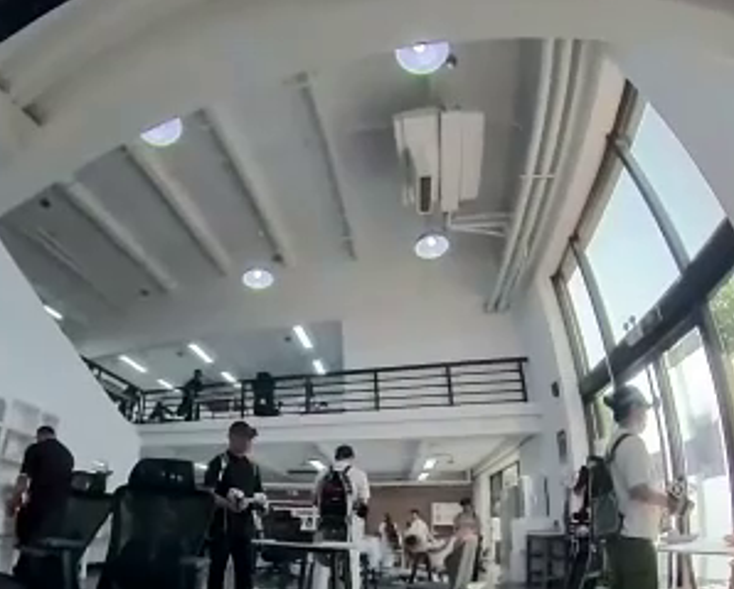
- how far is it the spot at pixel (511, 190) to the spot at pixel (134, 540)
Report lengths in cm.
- around 695.9 centimeters
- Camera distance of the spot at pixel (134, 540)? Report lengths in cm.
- around 119.5 centimeters
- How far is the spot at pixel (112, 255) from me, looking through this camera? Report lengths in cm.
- around 681.7 centimeters
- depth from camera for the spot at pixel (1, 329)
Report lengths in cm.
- around 276.7 centimeters
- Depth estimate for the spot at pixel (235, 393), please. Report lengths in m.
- around 6.975 meters
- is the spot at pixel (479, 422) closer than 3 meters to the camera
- no
